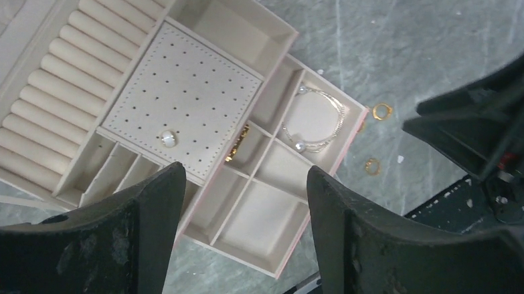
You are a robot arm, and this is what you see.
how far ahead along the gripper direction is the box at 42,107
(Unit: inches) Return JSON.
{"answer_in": 3}
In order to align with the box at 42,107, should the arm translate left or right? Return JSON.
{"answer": "left"}
